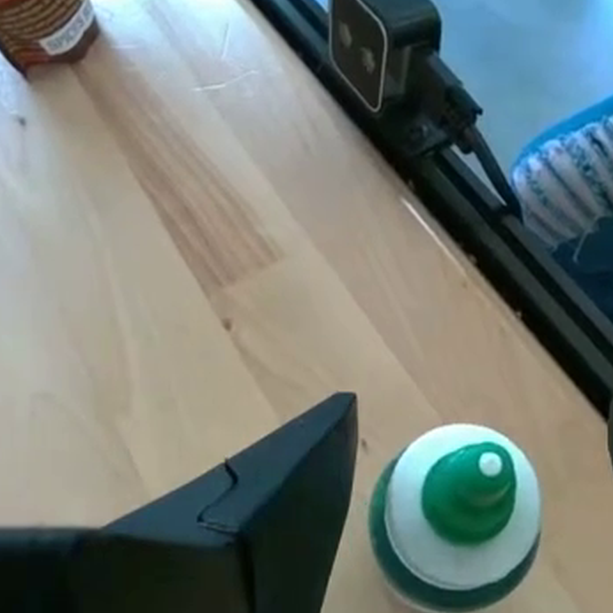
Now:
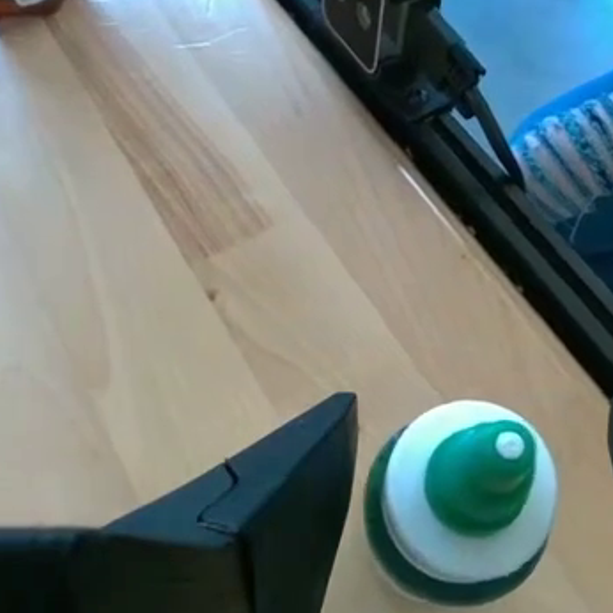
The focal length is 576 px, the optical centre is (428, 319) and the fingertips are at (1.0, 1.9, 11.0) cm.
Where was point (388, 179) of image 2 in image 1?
[392, 211]
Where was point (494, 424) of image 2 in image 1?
[479, 446]
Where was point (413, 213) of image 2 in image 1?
[416, 243]
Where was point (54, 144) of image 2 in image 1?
[80, 185]
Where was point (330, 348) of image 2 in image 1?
[338, 373]
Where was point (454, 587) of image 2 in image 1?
[450, 594]
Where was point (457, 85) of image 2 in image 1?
[456, 124]
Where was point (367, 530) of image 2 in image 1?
[372, 543]
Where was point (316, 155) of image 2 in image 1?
[324, 189]
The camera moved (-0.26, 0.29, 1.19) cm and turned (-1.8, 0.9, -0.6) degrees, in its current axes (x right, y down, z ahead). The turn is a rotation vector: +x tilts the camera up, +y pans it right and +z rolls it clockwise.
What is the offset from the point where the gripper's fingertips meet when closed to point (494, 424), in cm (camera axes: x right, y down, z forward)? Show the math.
Same point in image 1: (479, 446)
Lens distortion: small
Corrected for the turn = (479, 446) rotated by (1.8, -0.9, 0.6) degrees = (468, 427)
Shift in x = 468 - 494 = -26 px
Pixels from centre = 468 - 428 = 40 px
Depth = (focal length * move right - pixels from centre * move ahead) / shift = (576 * (-0.26) - 40 * 1.19) / (-26) = (-149.76 - 47.6) / (-26) = -197.36 / (-26) = 7.6 cm
Right of the camera = (x - centre x) * depth / focal length = (494 - 428) * 7.6 / 576 = 0.9 cm
Down from the camera = (y - centre y) * depth / focal length = (424 - 319) * 7.6 / 576 = 1.4 cm
Offset = (right, down, depth) - fingertips = (0.9, 1.4, 7.6) - (1.0, 1.9, 11.0) = (-0.1, -0.5, -3.4) cm
Between the fingers? maybe
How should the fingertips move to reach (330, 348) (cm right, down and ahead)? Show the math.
Same point in image 1: (338, 373)
Lens distortion: small
Corrected for the turn = (338, 373) rotated by (1.8, -0.9, 0.6) degrees = (328, 354)
Shift in y = 354 - 348 = 6 px, too small to triangulate
Depth by eye ≈ 19.8 cm
Right of the camera = (x - centre x) * depth / focal length = (330 - 428) * 19.8 / 576 = -3.4 cm
Down from the camera = (y - centre y) * depth / focal length = (348 - 319) * 19.8 / 576 = 1.0 cm
Offset = (right, down, depth) - fingertips = (-3.4, 1.0, 19.8) - (1.0, 1.9, 11.0) = (-4.4, -0.9, 8.8) cm
Between the fingers? no
